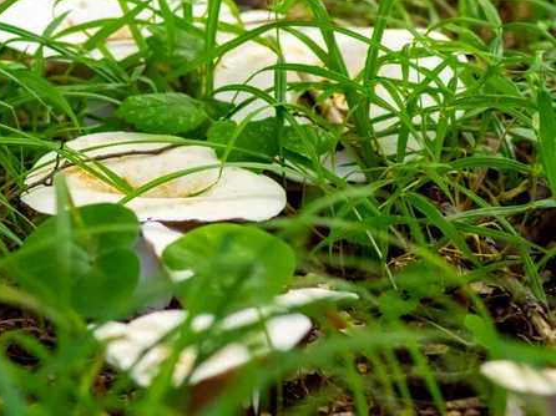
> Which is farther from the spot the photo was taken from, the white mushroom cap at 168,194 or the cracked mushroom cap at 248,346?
the white mushroom cap
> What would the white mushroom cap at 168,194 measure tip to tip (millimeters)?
~112 millimeters
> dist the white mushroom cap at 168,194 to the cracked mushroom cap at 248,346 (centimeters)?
~19.4 centimeters
